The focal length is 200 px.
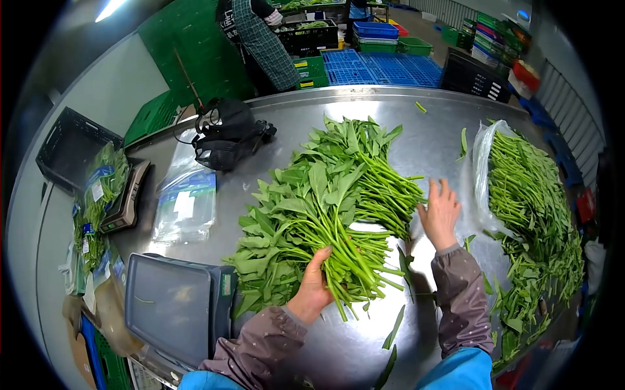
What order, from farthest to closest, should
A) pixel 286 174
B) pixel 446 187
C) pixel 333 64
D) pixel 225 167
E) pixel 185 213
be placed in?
pixel 333 64 → pixel 225 167 → pixel 185 213 → pixel 286 174 → pixel 446 187

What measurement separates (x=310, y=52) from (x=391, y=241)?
2064mm

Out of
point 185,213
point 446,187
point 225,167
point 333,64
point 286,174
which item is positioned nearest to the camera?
point 446,187

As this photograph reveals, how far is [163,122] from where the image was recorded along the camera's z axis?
109.5 centimetres

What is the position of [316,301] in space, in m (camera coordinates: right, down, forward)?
(0.017, 0.164, 0.292)

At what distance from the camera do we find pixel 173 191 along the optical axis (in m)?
0.62

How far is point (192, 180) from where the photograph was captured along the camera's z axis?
0.61 meters

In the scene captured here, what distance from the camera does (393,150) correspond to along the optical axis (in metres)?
0.58

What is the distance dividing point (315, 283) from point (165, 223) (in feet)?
1.89

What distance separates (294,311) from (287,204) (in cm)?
19.1

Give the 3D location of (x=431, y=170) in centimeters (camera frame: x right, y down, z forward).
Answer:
(38.3, -9.0, 52.0)

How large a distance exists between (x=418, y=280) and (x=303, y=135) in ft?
1.80

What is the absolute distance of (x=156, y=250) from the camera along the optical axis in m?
0.52

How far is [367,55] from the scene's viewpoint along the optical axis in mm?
1980

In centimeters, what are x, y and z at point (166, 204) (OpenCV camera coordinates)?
(-51.7, 1.8, 60.7)

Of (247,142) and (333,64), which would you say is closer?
(247,142)

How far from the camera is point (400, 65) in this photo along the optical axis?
186.1 centimetres

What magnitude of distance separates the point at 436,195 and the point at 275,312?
1.205 feet

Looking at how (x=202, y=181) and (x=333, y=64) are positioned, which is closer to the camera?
(x=202, y=181)

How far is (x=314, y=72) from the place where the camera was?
4.712 ft

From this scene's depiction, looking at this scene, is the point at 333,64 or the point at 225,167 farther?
the point at 333,64

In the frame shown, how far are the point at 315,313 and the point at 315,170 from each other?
27.8 centimetres

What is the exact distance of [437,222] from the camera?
308 millimetres
